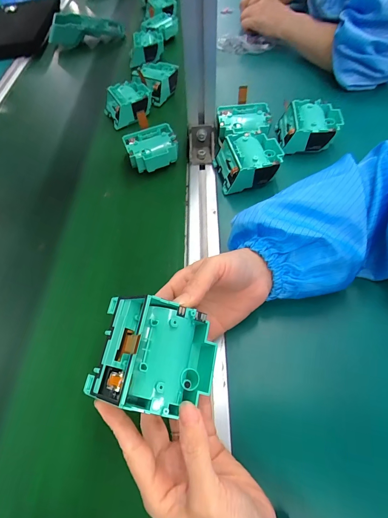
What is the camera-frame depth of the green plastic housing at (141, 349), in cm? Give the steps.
Opposite edges: (105, 343), (213, 377)
Real size across the line of sight: about 8.4 cm
Size in the image = sqrt((213 - 105)^2 + (377 - 343)^2) = 113 px
Focal length: about 290 px
Depth = focal length * real size / size in the image = 290 * 8.4 / 113 = 21.6 cm
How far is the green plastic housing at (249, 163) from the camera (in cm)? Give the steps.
Opposite edges: (214, 161), (282, 161)
Real size across the line of sight: about 9.4 cm
Size in the image = 282 - 214 = 68 px
Depth = focal length * real size / size in the image = 290 * 9.4 / 68 = 40.1 cm
